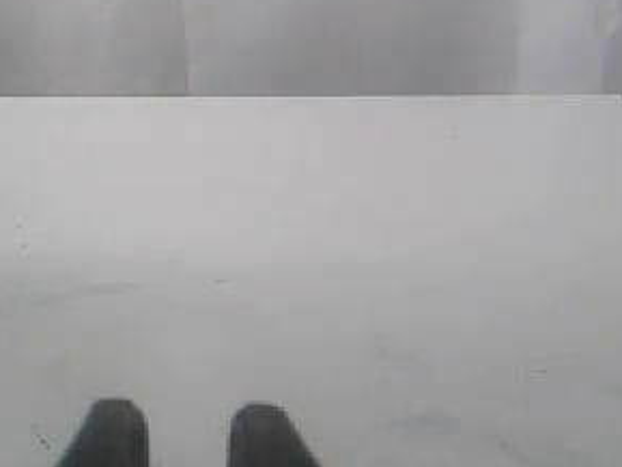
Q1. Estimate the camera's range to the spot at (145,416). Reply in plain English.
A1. The z-distance from the camera to the spot at (145,416) is 44.2 cm.

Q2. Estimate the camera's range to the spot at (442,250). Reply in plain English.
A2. The z-distance from the camera to the spot at (442,250) is 57.0 cm.

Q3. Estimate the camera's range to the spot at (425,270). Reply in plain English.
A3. The z-distance from the camera to the spot at (425,270) is 55.2 cm.

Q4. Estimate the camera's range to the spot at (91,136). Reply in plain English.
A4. The z-distance from the camera to the spot at (91,136) is 68.1 cm.

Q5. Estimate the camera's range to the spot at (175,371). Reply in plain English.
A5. The z-distance from the camera to the spot at (175,371) is 47.0 cm.

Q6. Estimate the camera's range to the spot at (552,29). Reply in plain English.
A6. The z-distance from the camera to the spot at (552,29) is 76.5 cm.

